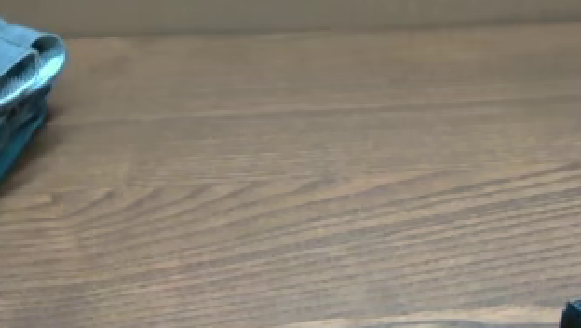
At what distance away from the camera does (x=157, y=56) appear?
1.834 feet

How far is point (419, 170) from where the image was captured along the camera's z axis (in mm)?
424

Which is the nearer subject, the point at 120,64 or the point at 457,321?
the point at 457,321

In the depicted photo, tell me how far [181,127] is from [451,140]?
20.3 centimetres

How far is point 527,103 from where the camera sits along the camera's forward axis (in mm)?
507

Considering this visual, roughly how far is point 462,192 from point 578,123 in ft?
0.481

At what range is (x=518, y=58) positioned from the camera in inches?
22.69

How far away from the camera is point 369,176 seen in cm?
41.6

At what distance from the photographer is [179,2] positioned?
0.583 m

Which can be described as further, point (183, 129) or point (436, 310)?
point (183, 129)

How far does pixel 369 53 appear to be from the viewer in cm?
57.9

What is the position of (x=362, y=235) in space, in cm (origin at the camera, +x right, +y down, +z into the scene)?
(4.2, 4.2, 36.6)

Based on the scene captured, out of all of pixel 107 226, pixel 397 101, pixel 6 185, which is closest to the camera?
pixel 107 226

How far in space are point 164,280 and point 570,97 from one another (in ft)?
1.232

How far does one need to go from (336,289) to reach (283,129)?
164mm

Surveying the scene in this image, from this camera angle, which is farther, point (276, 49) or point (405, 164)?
point (276, 49)

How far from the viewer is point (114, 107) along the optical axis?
48.2cm

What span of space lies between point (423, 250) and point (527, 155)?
13.8 centimetres

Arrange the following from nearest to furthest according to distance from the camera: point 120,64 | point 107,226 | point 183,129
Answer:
point 107,226
point 183,129
point 120,64

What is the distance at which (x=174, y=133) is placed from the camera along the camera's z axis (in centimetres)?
45.3

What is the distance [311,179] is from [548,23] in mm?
398

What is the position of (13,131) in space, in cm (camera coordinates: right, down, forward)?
(-17.6, -2.1, 38.0)

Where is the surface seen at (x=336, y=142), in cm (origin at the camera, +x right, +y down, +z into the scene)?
(3.3, -1.6, 45.0)
